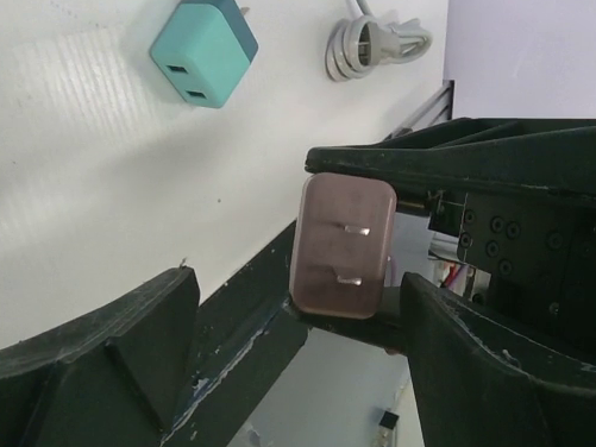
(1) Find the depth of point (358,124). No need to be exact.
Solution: approximately 0.46 m
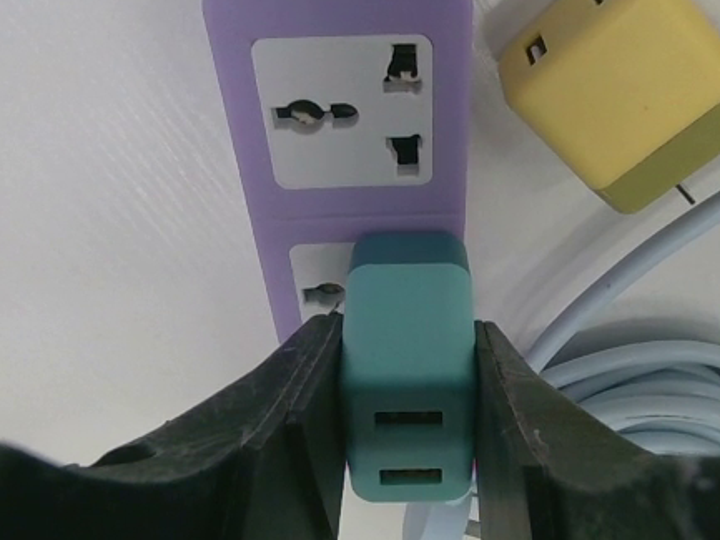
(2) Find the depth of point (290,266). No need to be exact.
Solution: approximately 0.16 m
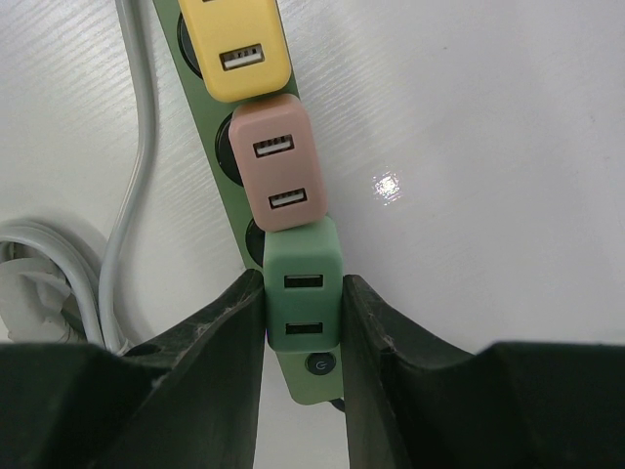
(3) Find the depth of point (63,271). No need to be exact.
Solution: approximately 0.18 m
